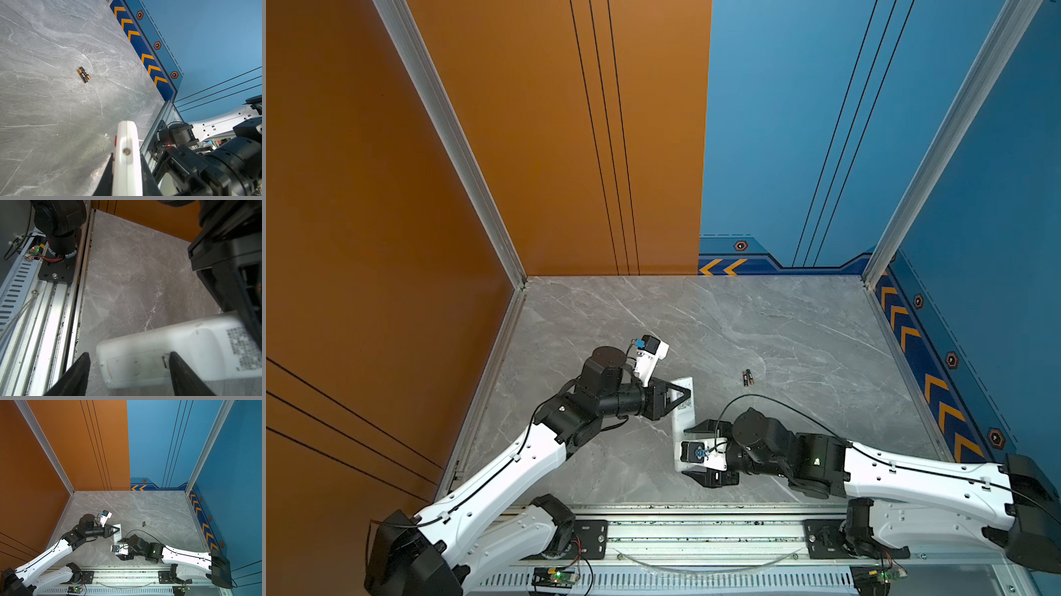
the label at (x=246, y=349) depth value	0.082m
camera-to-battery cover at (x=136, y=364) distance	0.105m
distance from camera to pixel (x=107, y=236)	0.393m
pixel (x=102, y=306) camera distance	0.281m
